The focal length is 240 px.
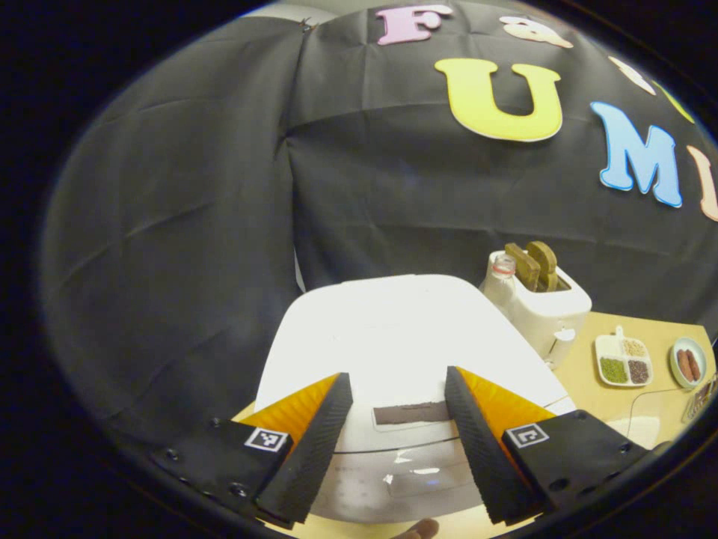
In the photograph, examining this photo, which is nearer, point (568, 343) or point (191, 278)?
point (568, 343)

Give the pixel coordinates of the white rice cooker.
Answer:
[395,337]

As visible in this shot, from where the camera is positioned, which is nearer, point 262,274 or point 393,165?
point 393,165

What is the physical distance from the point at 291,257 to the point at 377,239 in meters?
0.322

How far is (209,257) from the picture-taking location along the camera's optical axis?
0.582m

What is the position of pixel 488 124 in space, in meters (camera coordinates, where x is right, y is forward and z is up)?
(0.311, 0.439, 0.431)

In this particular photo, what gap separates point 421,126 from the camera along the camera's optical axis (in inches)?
20.94

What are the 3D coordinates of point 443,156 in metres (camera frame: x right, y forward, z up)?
(0.214, 0.548, 0.351)

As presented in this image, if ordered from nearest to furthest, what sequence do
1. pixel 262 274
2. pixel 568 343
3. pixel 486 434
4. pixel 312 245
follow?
pixel 486 434
pixel 568 343
pixel 262 274
pixel 312 245

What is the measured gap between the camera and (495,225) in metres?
0.564

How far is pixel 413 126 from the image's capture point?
21.34 inches

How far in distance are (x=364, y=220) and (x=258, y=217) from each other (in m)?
0.346

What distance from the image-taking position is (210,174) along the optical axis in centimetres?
53.2

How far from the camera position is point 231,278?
64.9 centimetres

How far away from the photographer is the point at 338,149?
68.1 centimetres

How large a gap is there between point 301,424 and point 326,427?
0.013 m

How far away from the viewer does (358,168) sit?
68.2cm

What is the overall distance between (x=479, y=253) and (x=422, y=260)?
7.07 inches
